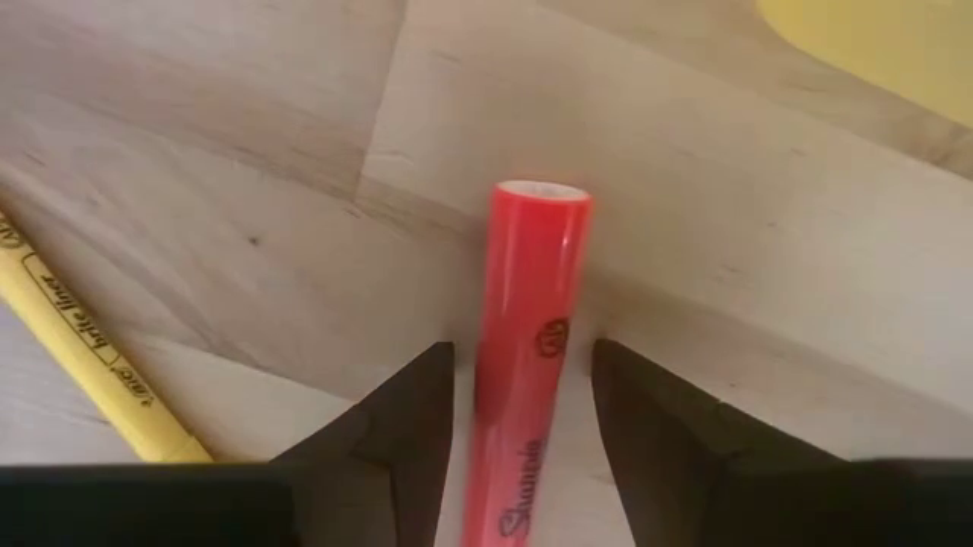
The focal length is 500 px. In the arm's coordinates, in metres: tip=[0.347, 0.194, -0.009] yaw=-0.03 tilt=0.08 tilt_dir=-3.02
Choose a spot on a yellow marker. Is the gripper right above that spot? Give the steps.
Yellow marker: at (84, 342)
Going straight down, the gripper lands at: (530, 360)
Error right in the picture ≈ -0.098 m
Error up in the picture ≈ 0.004 m
Picture right, in the arm's axes = (cos(yaw), sin(yaw)) = (cos(-0.03), sin(-0.03)) = (1.000, -0.030)
Picture up, in the arm's axes = (-sin(yaw), cos(yaw)) = (0.030, 1.000)
Move = error right × picture right + error up × picture up = -0.098 × (1.000, -0.030) + 0.004 × (0.030, 1.000) = (-0.098, 0.007) m
New position = tip + move = (0.347, 0.194) + (-0.098, 0.007) = (0.249, 0.201) m
Length of the move = √((-0.098)² + 0.007²) = 0.098 m
Lined up (within 0.02 m)? 0.098 ≥ 0.02, so no
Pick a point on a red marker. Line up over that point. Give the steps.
Red marker: at (532, 289)
Going straight down, the gripper lands at: (530, 360)
Error right in the picture ≈ -0.001 m
Error up in the picture ≈ 0.023 m
Picture right, in the arm's axes = (cos(yaw), sin(yaw)) = (cos(-0.03), sin(-0.03)) = (1.000, -0.030)
Picture up, in the arm's axes = (-sin(yaw), cos(yaw)) = (0.030, 1.000)
Move = error right × picture right + error up × picture up = -0.001 × (1.000, -0.030) + 0.023 × (0.030, 1.000) = (0.000, 0.023) m
New position = tip + move = (0.347, 0.194) + (0.000, 0.023) = (0.347, 0.217) m
Length of the move = √(0.000² + 0.023²) = 0.023 m
Lined up already (within 0.02 m)? 0.023 ≥ 0.02, so no
